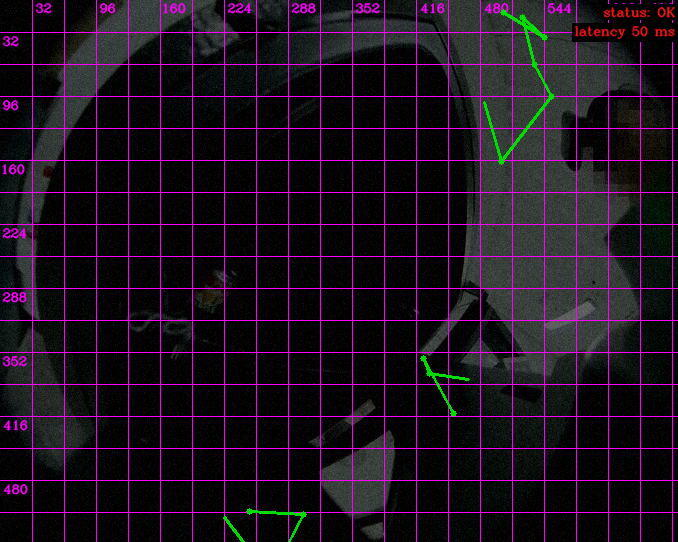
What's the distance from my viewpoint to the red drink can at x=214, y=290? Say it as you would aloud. Eight inches.
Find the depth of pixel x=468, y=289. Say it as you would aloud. Nine inches.
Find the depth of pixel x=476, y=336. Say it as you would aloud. Eight inches.
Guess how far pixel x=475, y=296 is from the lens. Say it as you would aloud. Ten inches.
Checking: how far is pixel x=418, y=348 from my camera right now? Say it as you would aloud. Nine inches.
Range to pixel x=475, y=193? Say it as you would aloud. Four inches.
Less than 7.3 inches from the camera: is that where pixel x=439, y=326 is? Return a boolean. False
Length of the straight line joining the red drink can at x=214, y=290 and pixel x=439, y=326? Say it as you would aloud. Fifteen inches.
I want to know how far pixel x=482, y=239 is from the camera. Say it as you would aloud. Seventy inches.
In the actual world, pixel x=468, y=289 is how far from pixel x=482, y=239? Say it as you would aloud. Ninety-four inches.
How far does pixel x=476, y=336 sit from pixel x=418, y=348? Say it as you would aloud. Four inches.
